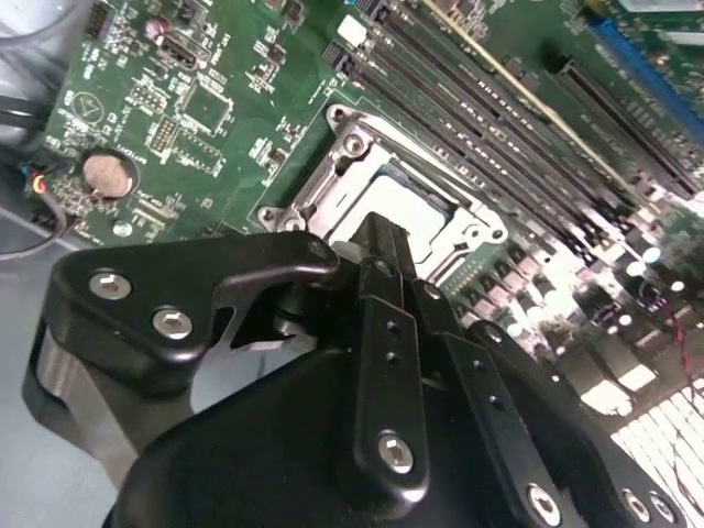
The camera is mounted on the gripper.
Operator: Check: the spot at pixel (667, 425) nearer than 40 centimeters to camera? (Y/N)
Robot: Y
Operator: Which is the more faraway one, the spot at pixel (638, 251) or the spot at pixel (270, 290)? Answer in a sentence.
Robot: From the camera's viewpoint, the farther of the spot at pixel (638, 251) and the spot at pixel (270, 290) is the spot at pixel (638, 251).
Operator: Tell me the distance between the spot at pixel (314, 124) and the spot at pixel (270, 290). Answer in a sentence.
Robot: The Euclidean distance from the spot at pixel (314, 124) to the spot at pixel (270, 290) measures 10.2 centimeters.
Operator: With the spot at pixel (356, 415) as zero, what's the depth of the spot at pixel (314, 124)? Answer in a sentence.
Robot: From the camera, the spot at pixel (314, 124) is more distant than the spot at pixel (356, 415) by 11.8 centimeters.
